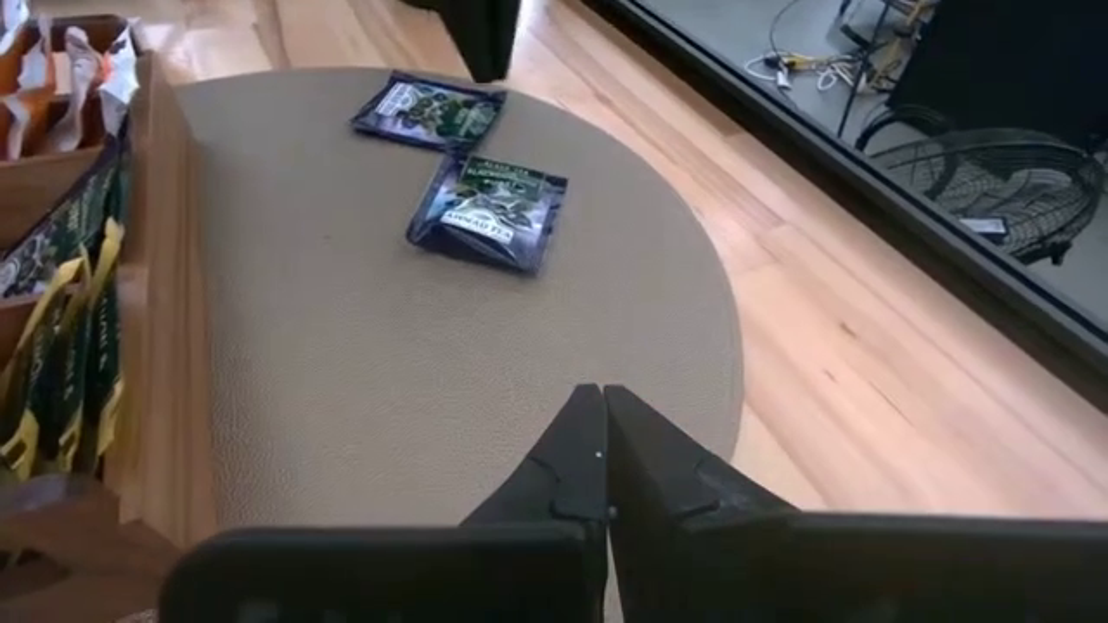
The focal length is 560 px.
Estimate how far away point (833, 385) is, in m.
0.226
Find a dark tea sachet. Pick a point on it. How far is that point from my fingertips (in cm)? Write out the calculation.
Where the fingertips would meet: at (604, 411), depth ≈ 10.9 cm
Dark tea sachet: at (490, 206), depth ≈ 26.7 cm
Forward = object depth − fingertip depth = 26.7 − 10.9 = 15.8 cm
Right of the fingertips ≈ -3.9 cm
Down from the fingertips ≈ -7.0 cm
Distance = √(forward² + right² + down²) = √(15.8² + (-3.9)² + (-7.0)²) = 17.7 cm
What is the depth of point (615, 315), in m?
0.241
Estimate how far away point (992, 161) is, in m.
1.069
